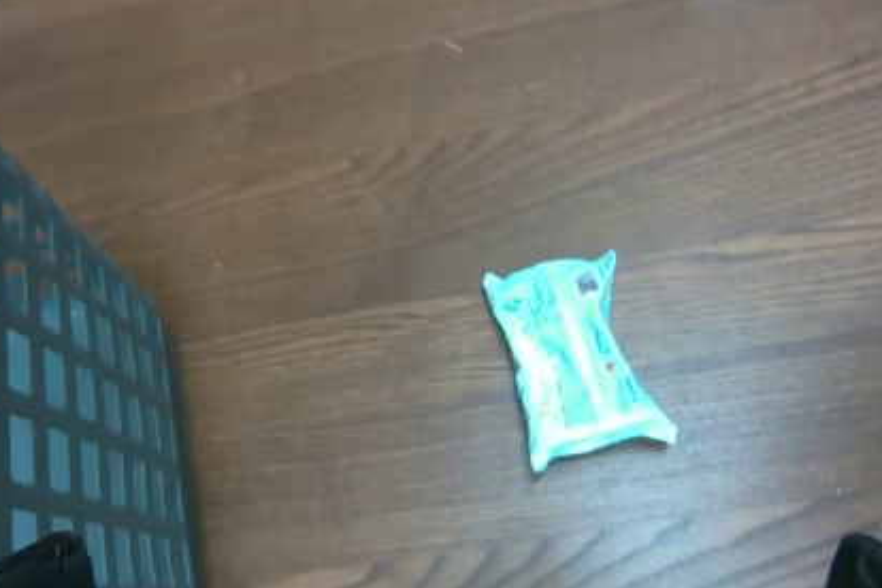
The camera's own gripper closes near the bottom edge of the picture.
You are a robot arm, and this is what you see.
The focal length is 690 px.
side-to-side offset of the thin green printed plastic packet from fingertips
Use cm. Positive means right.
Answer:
8.0
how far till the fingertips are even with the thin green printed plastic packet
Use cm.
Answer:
26.1
